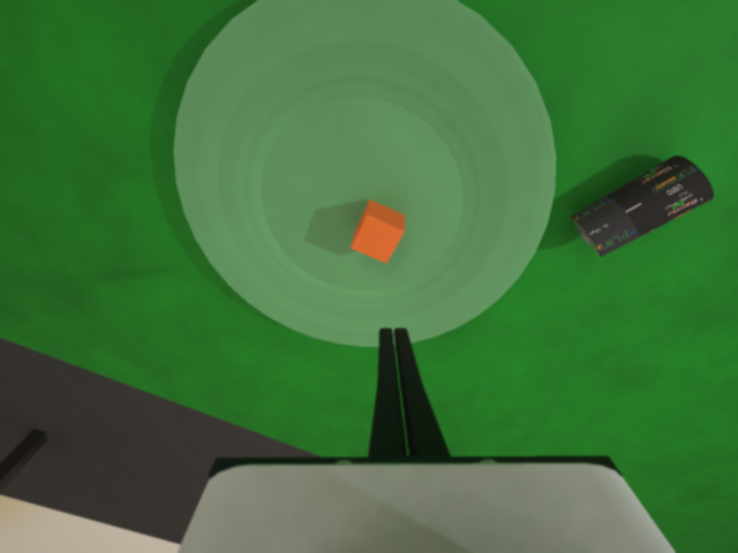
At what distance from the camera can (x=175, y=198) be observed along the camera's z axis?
0.249 metres

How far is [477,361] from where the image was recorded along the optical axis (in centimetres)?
31.9

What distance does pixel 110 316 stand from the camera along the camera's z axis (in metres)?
0.329

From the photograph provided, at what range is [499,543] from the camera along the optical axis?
6.0 centimetres

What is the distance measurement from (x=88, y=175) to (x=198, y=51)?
134mm

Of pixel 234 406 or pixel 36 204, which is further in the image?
pixel 234 406

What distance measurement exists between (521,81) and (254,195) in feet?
0.592

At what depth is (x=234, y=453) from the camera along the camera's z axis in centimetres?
213.7

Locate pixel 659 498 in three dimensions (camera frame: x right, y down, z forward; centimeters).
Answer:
(38.5, 29.4, 43.5)

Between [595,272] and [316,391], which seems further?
[316,391]

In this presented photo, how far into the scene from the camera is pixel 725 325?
270mm

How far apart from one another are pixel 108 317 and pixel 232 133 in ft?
0.826

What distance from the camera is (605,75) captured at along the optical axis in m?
0.182

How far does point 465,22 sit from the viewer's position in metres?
0.161

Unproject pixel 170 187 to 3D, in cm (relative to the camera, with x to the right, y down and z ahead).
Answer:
(-14.8, -6.6, 24.4)

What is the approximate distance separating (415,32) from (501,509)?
200mm
